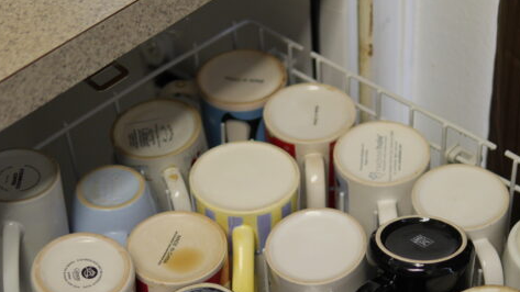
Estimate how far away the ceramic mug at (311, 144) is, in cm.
111.8
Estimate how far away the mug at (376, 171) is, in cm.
107.6
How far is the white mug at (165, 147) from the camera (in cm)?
110.7
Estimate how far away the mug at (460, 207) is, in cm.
106.0
